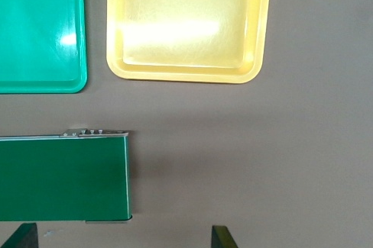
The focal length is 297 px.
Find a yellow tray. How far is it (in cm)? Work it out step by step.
Location: (191, 8)
Opposite edges: (107, 10), (267, 12)
Size in pixels = √((267 − 107)² + (12 − 10)²) = 160 px
Actual size ≈ 26.6 cm
Depth = focal length × actual size / size in pixels = 297 × 26.6 / 160 = 49.4 cm
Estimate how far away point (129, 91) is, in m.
0.544
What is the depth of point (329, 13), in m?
0.504
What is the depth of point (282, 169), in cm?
56.1
